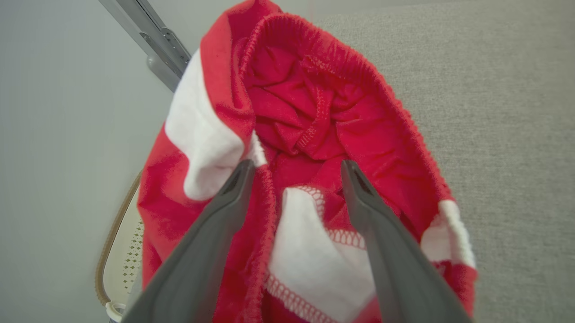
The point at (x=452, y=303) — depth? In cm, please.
5.0 cm.
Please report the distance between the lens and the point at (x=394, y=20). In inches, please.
8.3 in.
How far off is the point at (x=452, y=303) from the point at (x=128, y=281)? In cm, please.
55.2 cm.
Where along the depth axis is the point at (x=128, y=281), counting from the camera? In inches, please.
16.4 in.
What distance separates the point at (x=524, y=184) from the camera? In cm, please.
11.3 cm.
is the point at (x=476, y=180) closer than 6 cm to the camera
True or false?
False.
